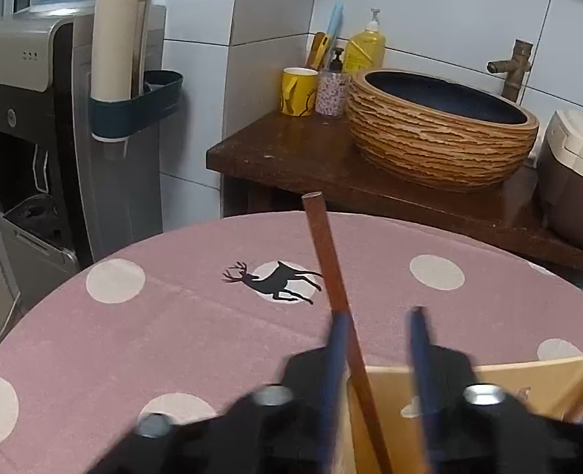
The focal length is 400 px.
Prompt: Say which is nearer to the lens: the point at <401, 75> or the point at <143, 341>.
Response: point at <143, 341>

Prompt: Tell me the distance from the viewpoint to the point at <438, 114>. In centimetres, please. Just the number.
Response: 55.5

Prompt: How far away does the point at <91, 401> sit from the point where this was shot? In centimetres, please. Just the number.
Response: 28.5

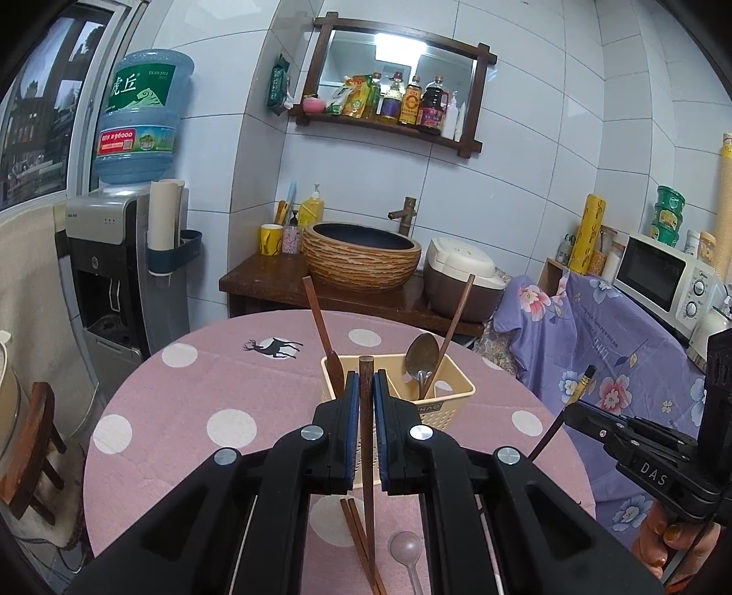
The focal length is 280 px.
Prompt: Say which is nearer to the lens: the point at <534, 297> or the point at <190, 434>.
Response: point at <190, 434>

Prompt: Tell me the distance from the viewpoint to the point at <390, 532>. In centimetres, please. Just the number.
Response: 23.2

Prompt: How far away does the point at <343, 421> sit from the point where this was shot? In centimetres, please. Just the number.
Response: 8.2

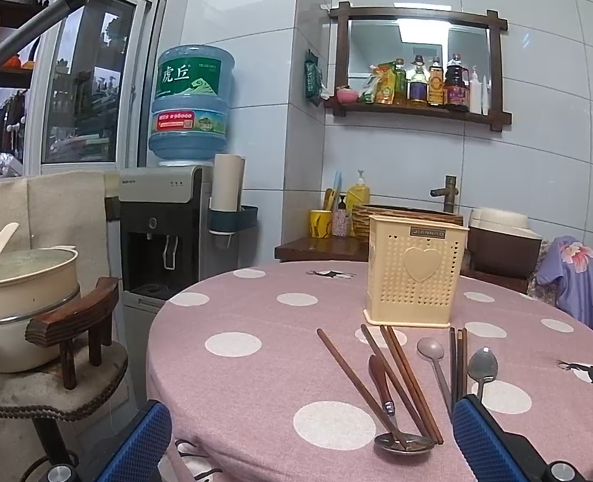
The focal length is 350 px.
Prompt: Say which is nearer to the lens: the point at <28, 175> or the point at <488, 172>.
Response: point at <28, 175>

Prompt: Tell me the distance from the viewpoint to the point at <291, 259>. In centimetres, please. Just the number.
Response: 109.5

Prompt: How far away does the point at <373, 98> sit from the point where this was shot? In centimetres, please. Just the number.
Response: 130.4

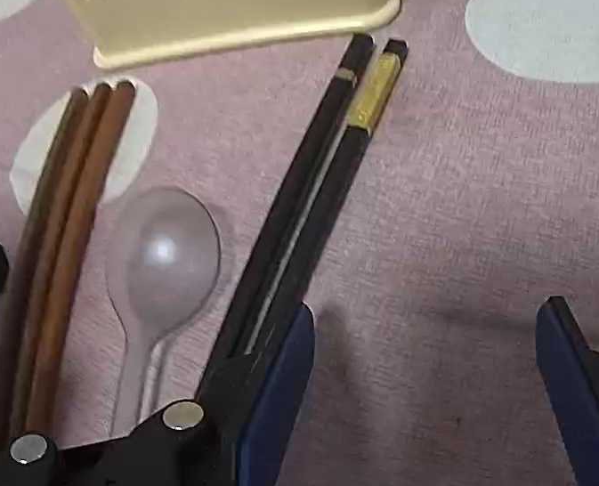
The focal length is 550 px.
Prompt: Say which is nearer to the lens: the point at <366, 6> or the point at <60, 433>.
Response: point at <60, 433>

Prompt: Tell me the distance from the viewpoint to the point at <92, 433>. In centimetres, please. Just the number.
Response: 14.0

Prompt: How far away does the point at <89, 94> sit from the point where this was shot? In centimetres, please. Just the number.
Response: 21.1

